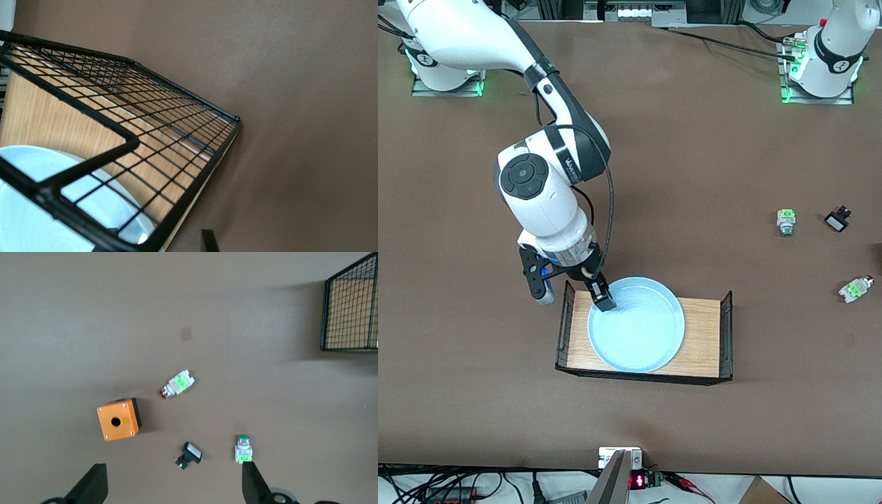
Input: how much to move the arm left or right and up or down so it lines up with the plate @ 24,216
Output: 11.0 cm to the left, then 0.6 cm up.
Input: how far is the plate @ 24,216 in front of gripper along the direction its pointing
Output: Around 3.1 cm.
